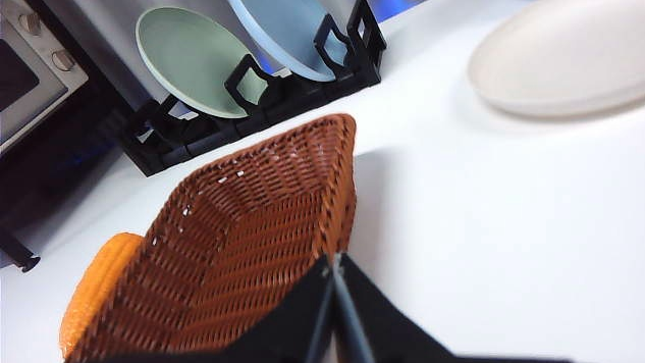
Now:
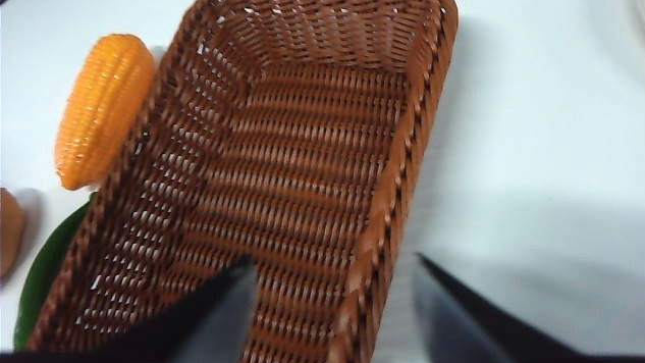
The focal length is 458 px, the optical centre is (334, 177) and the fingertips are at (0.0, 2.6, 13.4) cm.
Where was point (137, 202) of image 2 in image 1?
[125, 324]
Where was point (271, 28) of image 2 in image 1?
[238, 188]
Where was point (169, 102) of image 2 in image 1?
[158, 246]
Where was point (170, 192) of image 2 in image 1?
[157, 317]
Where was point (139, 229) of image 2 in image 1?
[127, 350]
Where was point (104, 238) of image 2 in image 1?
[94, 354]
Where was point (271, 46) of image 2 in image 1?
[241, 204]
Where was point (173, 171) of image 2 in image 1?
[160, 300]
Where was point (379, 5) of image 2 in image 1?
[307, 140]
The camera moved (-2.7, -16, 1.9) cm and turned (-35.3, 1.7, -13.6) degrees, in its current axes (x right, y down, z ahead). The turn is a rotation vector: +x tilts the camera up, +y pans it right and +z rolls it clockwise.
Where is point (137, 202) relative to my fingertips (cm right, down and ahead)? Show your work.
Match in image 1: (125, 324)
Lens distortion: small
With the camera's turn undone = (125, 324) rotated by (35.3, -1.7, 13.6) degrees = (106, -24)
Disparity in y = -24 - 202 = -226 px
Pixels from centre = -24 - 177 = -201 px
Depth = (focal length * move down - pixels from centre * move ahead) / disparity = (458 * (-16) - (-201) * 1.9) / (-226) = (-7328 - (-381.9)) / (-226) = -6946.1 / (-226) = 30.7 cm
Right of the camera = (x - centre x) * depth / focal length = (137 - 334) * 30.7 / 458 = -13.2 cm
Down from the camera = (y - centre y) * depth / focal length = (202 - 177) * 30.7 / 458 = 1.7 cm
Offset = (right, down, depth) - fingertips = (-13.2, 1.7, 30.7) - (0.0, 2.6, 13.4) = (-13.2, -0.9, 17.3) cm
Between the fingers? no
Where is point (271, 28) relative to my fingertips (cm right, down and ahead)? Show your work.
Match in image 1: (238, 188)
Lens distortion: small
With the camera's turn undone = (238, 188) rotated by (35.3, -1.7, 13.6) degrees = (240, -163)
Disparity in y = -163 - 28 = -191 px
Pixels from centre = -163 - 177 = -340 px
Depth = (focal length * move down - pixels from centre * move ahead) / disparity = (458 * (-16) - (-340) * 1.9) / (-191) = (-7328 - (-646)) / (-191) = -6682 / (-191) = 35.0 cm
Right of the camera = (x - centre x) * depth / focal length = (271 - 334) * 35.0 / 458 = -4.8 cm
Down from the camera = (y - centre y) * depth / focal length = (28 - 177) * 35.0 / 458 = -11.4 cm
Offset = (right, down, depth) - fingertips = (-4.8, -11.4, 35.0) - (0.0, 2.6, 13.4) = (-4.8, -14.0, 21.6) cm
Between the fingers? no
